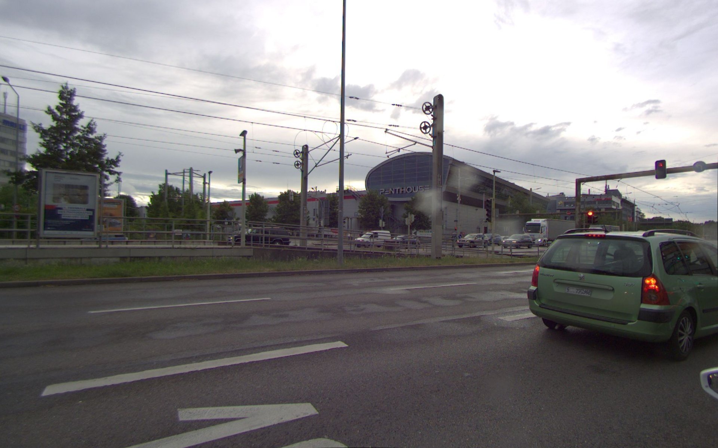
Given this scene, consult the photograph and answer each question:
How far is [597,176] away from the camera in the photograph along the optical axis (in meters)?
24.7

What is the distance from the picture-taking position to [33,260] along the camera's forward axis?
959 cm

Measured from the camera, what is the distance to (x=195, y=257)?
1161 centimetres

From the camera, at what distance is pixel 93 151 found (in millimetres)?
29537

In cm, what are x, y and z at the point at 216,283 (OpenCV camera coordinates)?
(-352, 131, 891)

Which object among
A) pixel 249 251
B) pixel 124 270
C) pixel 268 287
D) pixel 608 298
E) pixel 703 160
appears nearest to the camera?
pixel 608 298

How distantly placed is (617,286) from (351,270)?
27.6ft

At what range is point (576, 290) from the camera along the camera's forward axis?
15.5 ft

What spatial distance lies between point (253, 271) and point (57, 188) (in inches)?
237

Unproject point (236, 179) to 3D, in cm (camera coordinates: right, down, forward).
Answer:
(-468, -170, 1378)

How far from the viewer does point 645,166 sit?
2216 cm

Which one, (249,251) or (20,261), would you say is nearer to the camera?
(20,261)

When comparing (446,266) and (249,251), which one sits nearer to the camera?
(249,251)

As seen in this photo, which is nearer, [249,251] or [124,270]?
[124,270]

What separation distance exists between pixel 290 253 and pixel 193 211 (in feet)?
106

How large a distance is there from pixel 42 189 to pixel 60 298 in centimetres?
552

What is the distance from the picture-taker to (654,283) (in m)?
4.21

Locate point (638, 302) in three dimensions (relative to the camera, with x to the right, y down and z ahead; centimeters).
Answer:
(314, 82, 418)

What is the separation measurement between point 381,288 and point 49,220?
9690 mm

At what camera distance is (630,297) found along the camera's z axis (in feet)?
13.9

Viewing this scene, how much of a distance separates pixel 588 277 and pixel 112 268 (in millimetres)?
10217

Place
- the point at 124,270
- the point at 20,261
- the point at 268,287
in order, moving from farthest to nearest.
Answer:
the point at 20,261, the point at 124,270, the point at 268,287

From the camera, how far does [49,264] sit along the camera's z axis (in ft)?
30.7
